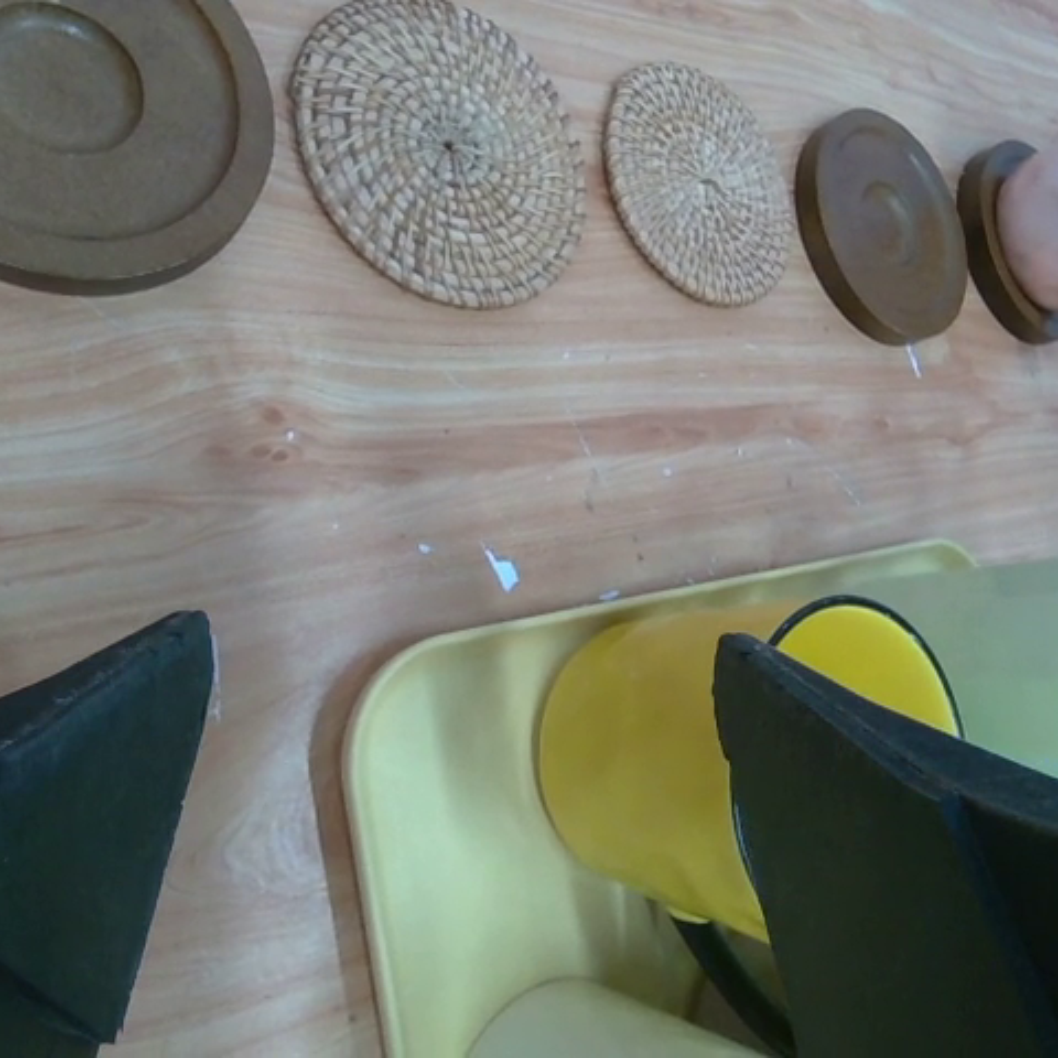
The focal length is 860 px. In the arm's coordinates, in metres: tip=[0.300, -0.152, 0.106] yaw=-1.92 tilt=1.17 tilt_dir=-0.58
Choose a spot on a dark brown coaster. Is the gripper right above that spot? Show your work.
Dark brown coaster: at (76, 148)
Going straight down, the gripper lands at: (289, 675)
Gap right in the picture ≈ -0.071 m
Gap up in the picture ≈ 0.127 m
Picture right, in the arm's axes = (cos(yaw), sin(yaw)) = (cos(-1.92), sin(-1.92)) = (-0.342, -0.940)
Picture up, in the arm's axes = (-sin(yaw), cos(yaw)) = (0.940, -0.342)
Move = gap right × picture right + gap up × picture up = -0.071 × (-0.342, -0.940) + 0.127 × (0.940, -0.342) = (0.144, 0.023) m
Target = tip + move = (0.300, -0.152) + (0.144, 0.023) = (0.444, -0.129) m
Length of the move = √(0.144² + 0.023²) = 0.146 m
Lined up (within 0.02 m)? 0.146 ≥ 0.02, so no
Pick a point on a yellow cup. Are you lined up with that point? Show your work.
Yellow cup: at (633, 770)
Going straight down, the gripper lands at: (289, 675)
Gap right in the picture ≈ 0.077 m
Gap up in the picture ≈ -0.022 m
Picture right, in the arm's axes = (cos(yaw), sin(yaw)) = (cos(-1.92), sin(-1.92)) = (-0.342, -0.940)
Picture up, in the arm's axes = (-sin(yaw), cos(yaw)) = (0.940, -0.342)
Move = gap right × picture right + gap up × picture up = 0.077 × (-0.342, -0.940) + (-0.022) × (0.940, -0.342) = (-0.047, -0.065) m
Target = tip + move = (0.300, -0.152) + (-0.047, -0.065) = (0.253, -0.217) m
Length of the move = √((-0.047)² + (-0.065)²) = 0.080 m
Lined up (within 0.02 m)? 0.080 ≥ 0.02, so no
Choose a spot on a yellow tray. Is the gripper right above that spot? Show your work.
Yellow tray: at (481, 913)
Going straight down, the gripper lands at: (289, 675)
Gap right in the picture ≈ 0.062 m
Gap up in the picture ≈ -0.064 m
Picture right, in the arm's axes = (cos(yaw), sin(yaw)) = (cos(-1.92), sin(-1.92)) = (-0.342, -0.940)
Picture up, in the arm's axes = (-sin(yaw), cos(yaw)) = (0.940, -0.342)
Move = gap right × picture right + gap up × picture up = 0.062 × (-0.342, -0.940) + (-0.064) × (0.940, -0.342) = (-0.081, -0.036) m
Target = tip + move = (0.300, -0.152) + (-0.081, -0.036) = (0.219, -0.188) m
Length of the move = √((-0.081)² + (-0.036)²) = 0.089 m
Lined up (within 0.02 m)? 0.089 ≥ 0.02, so no
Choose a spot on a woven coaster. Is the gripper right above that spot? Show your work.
Woven coaster: at (441, 155)
Going straight down, the gripper lands at: (289, 675)
Gap right in the picture ≈ 0.033 m
Gap up in the picture ≈ 0.166 m
Picture right, in the arm's axes = (cos(yaw), sin(yaw)) = (cos(-1.92), sin(-1.92)) = (-0.342, -0.940)
Picture up, in the arm's axes = (-sin(yaw), cos(yaw)) = (0.940, -0.342)
Move = gap right × picture right + gap up × picture up = 0.033 × (-0.342, -0.940) + 0.166 × (0.940, -0.342) = (0.145, -0.088) m
Target = tip + move = (0.300, -0.152) + (0.145, -0.088) = (0.445, -0.240) m
Length of the move = √(0.145² + (-0.088)²) = 0.170 m
Lined up (within 0.02 m)? 0.170 ≥ 0.02, so no
